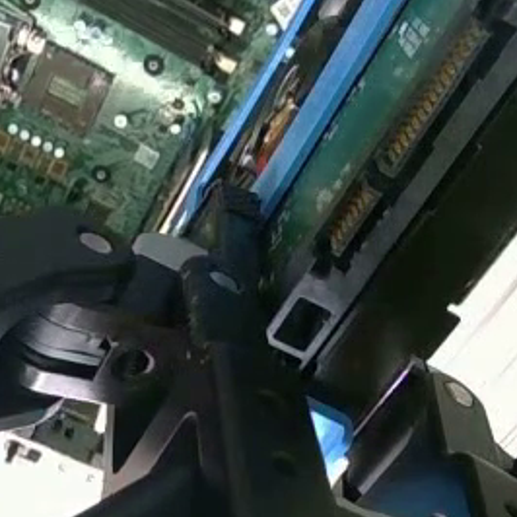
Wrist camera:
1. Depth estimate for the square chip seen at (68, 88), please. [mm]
442 millimeters
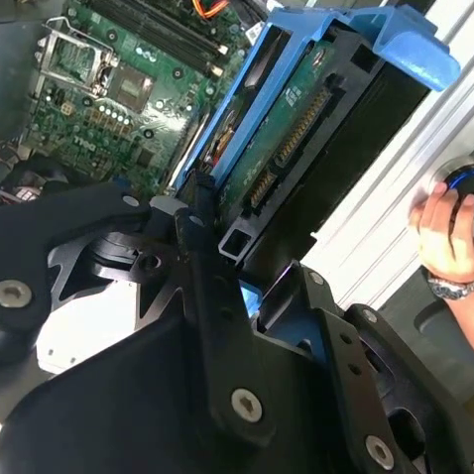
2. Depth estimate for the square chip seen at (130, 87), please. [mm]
423 millimeters
